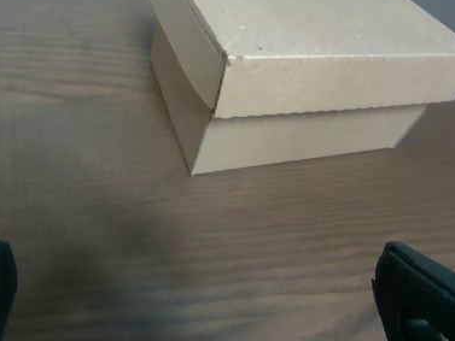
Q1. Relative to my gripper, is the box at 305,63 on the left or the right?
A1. That's right.

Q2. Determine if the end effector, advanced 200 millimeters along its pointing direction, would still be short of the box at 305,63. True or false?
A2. false

